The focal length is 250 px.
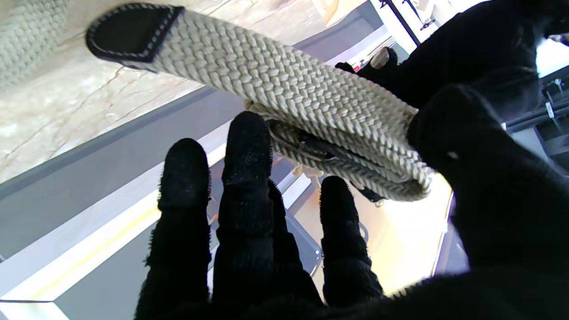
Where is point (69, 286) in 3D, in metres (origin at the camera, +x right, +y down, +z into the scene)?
(-0.254, 0.149, 0.297)

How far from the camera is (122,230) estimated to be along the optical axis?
34.4 centimetres

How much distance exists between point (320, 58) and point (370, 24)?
1.410ft

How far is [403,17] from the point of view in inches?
39.49

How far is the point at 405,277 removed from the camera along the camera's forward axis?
1.770 feet

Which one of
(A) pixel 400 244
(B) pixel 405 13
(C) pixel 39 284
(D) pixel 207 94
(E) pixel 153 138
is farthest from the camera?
(B) pixel 405 13

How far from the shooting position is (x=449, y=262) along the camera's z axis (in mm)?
629

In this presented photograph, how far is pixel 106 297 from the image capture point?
12.11 inches

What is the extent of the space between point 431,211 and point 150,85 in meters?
0.715

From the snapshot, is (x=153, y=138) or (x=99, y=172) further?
(x=153, y=138)

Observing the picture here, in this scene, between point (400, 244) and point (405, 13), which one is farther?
point (405, 13)

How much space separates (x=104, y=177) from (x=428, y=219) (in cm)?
71.4

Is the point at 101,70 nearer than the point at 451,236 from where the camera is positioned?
Yes

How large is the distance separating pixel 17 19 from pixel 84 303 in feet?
0.988

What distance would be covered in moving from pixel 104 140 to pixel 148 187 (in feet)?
0.319

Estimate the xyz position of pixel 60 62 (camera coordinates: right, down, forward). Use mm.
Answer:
(-189, -83, 212)

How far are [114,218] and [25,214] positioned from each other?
95mm

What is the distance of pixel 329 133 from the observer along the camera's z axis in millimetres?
125

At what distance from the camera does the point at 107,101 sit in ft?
1.031

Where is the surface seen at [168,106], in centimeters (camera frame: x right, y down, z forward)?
(-20.7, -9.6, 45.1)

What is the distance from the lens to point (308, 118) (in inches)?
4.77

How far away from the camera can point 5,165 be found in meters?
0.283

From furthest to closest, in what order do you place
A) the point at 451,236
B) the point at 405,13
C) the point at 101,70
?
the point at 405,13, the point at 451,236, the point at 101,70
